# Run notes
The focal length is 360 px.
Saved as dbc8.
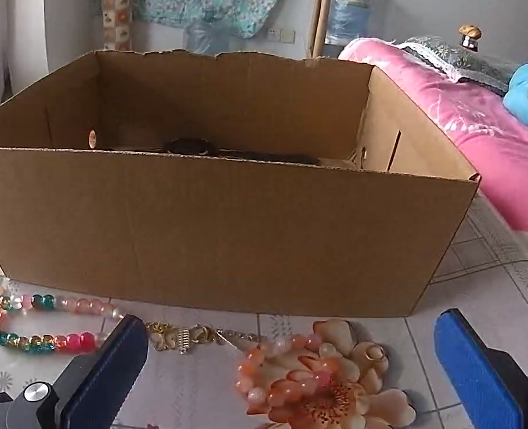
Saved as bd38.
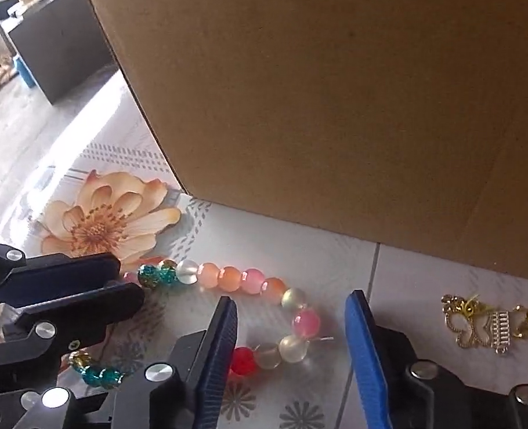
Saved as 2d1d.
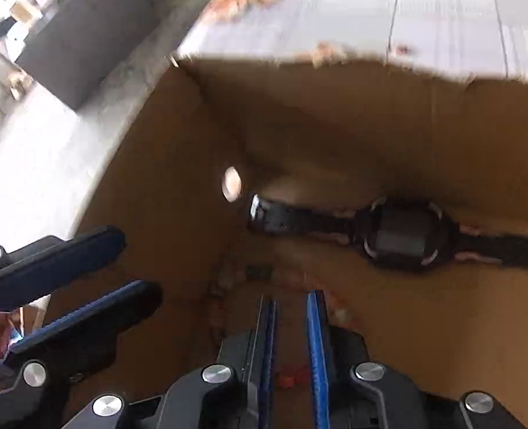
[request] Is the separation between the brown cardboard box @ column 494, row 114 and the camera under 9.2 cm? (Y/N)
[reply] N.
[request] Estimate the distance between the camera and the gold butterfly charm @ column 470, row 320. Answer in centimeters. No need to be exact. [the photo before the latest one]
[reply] 11
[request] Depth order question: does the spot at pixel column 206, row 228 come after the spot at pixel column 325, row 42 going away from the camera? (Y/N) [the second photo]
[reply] Y.
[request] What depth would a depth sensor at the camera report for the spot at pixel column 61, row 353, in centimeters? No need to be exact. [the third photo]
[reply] 9
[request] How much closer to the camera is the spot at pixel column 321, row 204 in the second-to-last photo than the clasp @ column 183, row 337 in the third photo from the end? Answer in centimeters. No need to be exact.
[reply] 7
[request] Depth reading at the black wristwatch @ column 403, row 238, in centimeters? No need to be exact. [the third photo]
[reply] 18
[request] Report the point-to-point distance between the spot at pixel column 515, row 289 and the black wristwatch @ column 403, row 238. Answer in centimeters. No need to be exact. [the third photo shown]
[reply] 7
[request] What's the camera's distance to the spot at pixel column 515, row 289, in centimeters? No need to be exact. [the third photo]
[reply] 16
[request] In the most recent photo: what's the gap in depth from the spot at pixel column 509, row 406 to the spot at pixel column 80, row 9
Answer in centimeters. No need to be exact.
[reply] 96
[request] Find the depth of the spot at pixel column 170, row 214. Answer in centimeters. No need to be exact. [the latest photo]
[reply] 19
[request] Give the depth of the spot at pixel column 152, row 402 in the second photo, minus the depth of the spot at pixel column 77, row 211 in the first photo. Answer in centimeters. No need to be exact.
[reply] -11
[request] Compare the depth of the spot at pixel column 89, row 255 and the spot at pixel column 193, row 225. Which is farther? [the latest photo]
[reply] spot at pixel column 193, row 225
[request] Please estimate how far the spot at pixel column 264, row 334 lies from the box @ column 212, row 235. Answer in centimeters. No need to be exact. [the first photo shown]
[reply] 8
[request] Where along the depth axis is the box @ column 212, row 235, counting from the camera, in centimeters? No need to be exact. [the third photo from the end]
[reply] 18
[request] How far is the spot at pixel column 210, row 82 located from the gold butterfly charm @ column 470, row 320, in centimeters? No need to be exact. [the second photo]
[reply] 12
